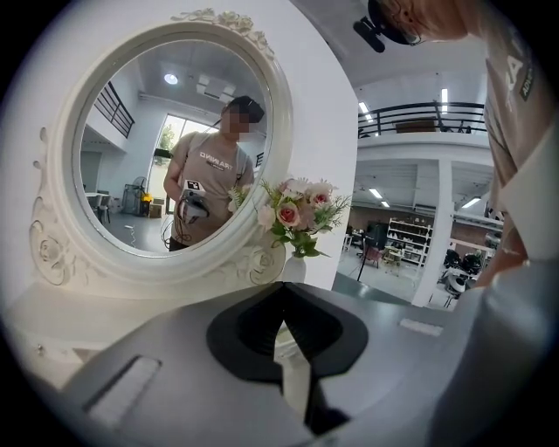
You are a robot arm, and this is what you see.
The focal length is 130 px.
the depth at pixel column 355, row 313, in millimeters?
50 mm, roughly.
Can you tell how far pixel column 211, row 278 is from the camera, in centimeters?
Its depth is about 26.4 cm.
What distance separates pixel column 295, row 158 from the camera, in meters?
Roughly 0.361 m from the viewpoint.
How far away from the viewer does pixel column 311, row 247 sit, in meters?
0.303 m from the camera.
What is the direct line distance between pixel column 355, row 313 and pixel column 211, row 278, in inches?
roughly 11.8 in
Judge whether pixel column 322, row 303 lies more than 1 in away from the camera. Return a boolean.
true
